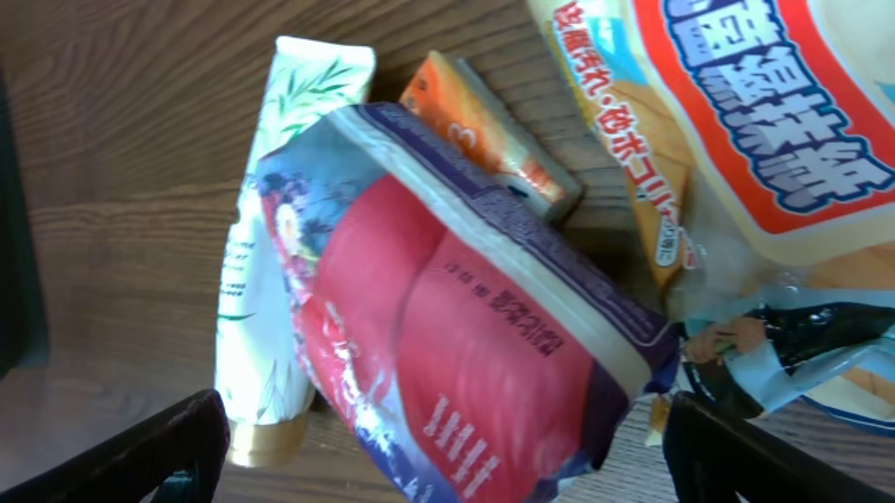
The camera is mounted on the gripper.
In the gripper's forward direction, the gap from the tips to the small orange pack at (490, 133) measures 9 cm.
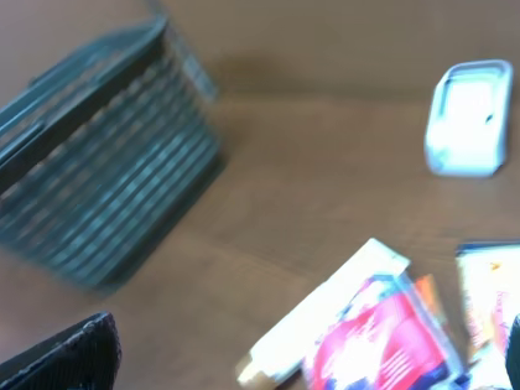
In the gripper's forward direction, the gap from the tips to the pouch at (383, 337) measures 19 cm.
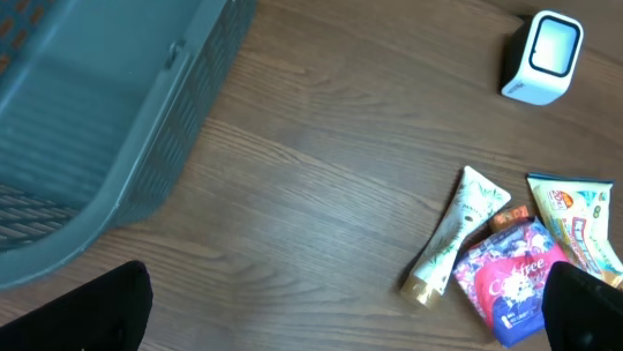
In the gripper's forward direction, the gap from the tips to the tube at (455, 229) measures 34 cm.
